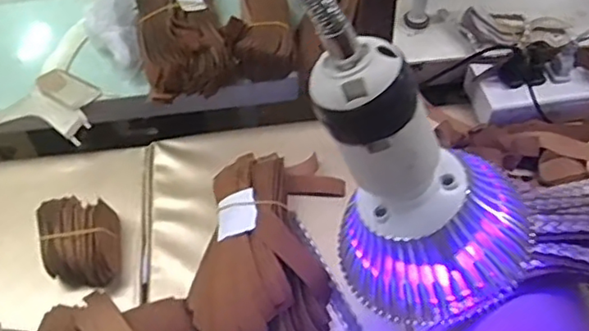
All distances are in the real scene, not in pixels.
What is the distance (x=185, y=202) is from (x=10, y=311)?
6.95 inches

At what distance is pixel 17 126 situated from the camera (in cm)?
62.4

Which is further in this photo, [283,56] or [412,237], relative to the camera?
[283,56]

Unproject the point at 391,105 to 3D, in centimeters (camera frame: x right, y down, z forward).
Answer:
(3.4, -2.2, 21.1)

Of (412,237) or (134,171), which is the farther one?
(134,171)

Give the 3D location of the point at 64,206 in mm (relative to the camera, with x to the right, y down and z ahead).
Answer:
(-203, 35, 534)

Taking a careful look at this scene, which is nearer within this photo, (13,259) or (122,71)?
(13,259)

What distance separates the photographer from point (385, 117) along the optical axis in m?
0.211

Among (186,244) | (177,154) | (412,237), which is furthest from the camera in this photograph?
(177,154)

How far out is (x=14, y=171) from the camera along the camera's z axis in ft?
2.017

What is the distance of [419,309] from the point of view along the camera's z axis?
26.0 cm

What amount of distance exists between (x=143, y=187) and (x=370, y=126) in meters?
0.420

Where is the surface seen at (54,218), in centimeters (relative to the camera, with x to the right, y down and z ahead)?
(-20.7, 4.4, 52.5)

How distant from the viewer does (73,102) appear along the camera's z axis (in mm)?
618

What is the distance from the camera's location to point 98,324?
486 mm

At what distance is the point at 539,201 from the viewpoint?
0.422m

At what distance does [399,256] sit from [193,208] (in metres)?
0.355

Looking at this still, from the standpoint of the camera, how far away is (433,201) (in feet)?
0.819

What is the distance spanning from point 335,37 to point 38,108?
0.503 meters

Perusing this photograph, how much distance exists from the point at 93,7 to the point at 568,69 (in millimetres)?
492

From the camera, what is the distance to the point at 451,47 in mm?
637

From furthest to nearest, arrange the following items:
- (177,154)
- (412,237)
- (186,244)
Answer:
(177,154) > (186,244) > (412,237)
